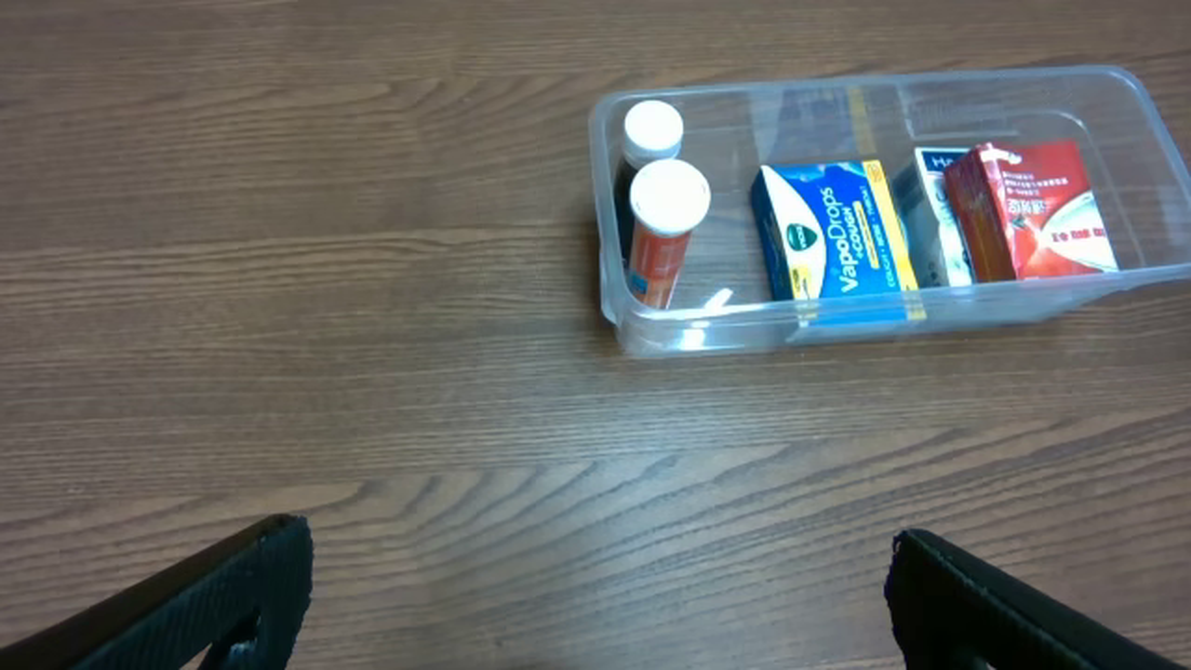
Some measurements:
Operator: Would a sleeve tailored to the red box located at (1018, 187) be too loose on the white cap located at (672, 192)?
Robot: Yes
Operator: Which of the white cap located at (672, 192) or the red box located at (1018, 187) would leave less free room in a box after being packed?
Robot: The red box
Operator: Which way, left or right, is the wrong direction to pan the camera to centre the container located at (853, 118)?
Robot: Left
